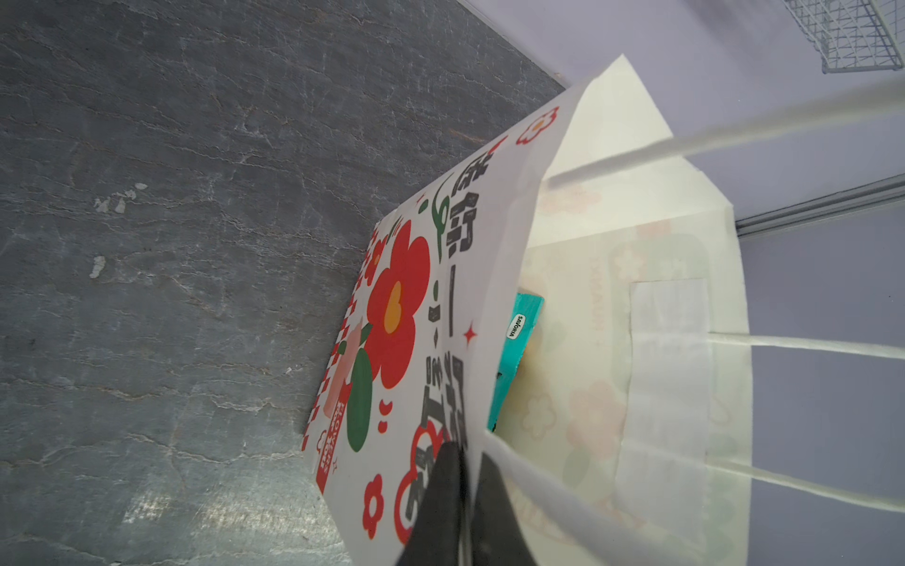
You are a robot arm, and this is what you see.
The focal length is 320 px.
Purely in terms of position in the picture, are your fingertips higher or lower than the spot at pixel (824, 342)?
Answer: Lower.
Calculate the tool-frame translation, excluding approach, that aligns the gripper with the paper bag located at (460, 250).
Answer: 0.2 cm right; 4.3 cm up.
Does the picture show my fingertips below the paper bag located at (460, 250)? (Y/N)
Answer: Y.
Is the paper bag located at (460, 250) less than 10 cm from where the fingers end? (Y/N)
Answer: Y.
